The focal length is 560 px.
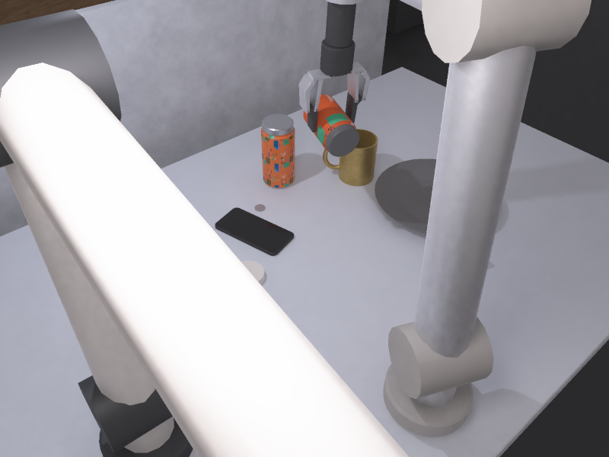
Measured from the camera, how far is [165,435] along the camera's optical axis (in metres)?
0.718

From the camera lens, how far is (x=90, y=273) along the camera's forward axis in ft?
0.975

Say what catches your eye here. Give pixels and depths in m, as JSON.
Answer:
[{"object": "jar", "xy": [278, 150], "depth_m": 1.118}, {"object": "mug", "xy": [357, 161], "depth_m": 1.154}, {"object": "phone", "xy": [254, 231], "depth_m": 1.073}]

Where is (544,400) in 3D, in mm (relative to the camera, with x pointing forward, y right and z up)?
(817, 353, -252)

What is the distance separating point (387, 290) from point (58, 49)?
70.6cm

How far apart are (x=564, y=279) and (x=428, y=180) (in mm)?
349

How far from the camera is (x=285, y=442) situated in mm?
217

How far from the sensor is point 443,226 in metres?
0.591

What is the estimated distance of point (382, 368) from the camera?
0.855m

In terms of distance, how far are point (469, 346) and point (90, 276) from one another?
20.96 inches

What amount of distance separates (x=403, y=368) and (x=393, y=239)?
14.91 inches

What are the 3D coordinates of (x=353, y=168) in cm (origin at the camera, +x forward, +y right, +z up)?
(116.9, 10.3, 12.6)

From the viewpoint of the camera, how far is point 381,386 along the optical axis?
2.726 ft

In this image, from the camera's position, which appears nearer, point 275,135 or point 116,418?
point 116,418

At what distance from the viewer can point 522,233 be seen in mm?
1091

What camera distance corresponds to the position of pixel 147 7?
1112 millimetres

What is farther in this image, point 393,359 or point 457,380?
point 393,359

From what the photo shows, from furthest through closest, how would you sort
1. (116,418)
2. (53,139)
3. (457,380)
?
(457,380), (116,418), (53,139)
